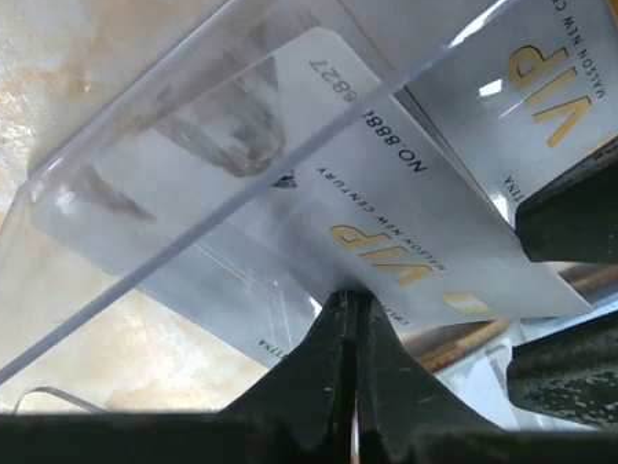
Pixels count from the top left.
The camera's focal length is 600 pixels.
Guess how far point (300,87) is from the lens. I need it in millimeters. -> Depth: 116 millimetres.
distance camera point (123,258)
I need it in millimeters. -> About 134 millimetres from the camera.
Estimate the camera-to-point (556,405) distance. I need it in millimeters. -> About 87 millimetres from the camera.
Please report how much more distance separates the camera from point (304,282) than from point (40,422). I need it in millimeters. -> My estimate is 112 millimetres.
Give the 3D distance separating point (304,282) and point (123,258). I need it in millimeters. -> My estimate is 42 millimetres.
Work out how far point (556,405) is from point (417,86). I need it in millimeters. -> They're about 65 millimetres apart.
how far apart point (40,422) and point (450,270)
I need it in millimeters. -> ~124 millimetres
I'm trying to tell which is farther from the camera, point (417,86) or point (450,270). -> Farther: point (450,270)
